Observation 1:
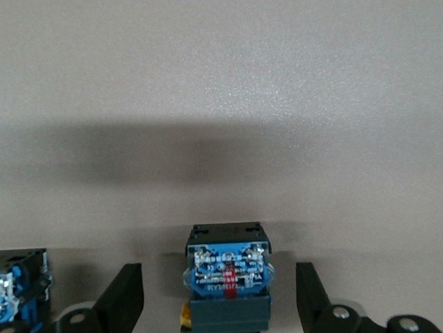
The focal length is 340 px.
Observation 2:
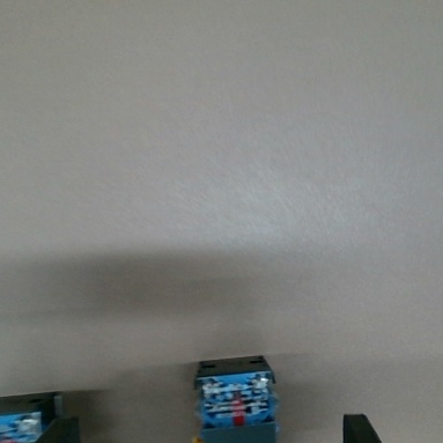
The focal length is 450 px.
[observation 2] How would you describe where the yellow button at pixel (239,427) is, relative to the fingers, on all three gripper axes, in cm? right 1.1 cm, down 1.6 cm and forward 2.8 cm
